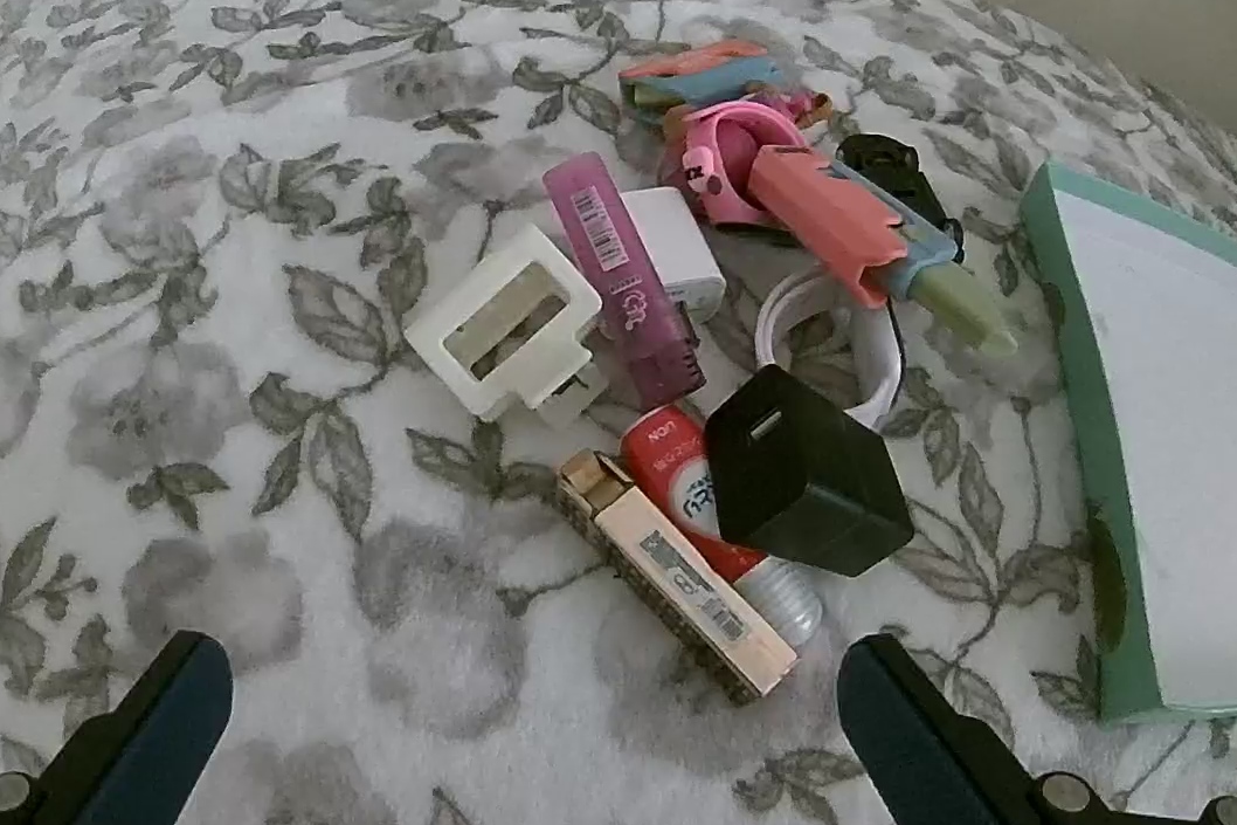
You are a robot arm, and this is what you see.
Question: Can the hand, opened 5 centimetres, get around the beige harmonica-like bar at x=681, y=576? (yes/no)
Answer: yes

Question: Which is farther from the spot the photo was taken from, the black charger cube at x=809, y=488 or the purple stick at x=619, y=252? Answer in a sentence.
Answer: Between the black charger cube at x=809, y=488 and the purple stick at x=619, y=252, the one lying at greater depth is the purple stick.

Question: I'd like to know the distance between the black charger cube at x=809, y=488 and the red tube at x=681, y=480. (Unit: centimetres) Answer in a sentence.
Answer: The red tube at x=681, y=480 lies at a distance from the black charger cube at x=809, y=488 of about 4.3 centimetres.

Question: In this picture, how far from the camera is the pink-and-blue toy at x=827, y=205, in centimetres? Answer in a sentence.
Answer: The z-distance from the camera to the pink-and-blue toy at x=827, y=205 is 20.4 centimetres.

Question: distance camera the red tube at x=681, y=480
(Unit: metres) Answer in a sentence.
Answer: The red tube at x=681, y=480 sits 0.196 metres from the camera.

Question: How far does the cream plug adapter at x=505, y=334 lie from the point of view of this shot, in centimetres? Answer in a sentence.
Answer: The camera is separated from the cream plug adapter at x=505, y=334 by 21.7 centimetres.

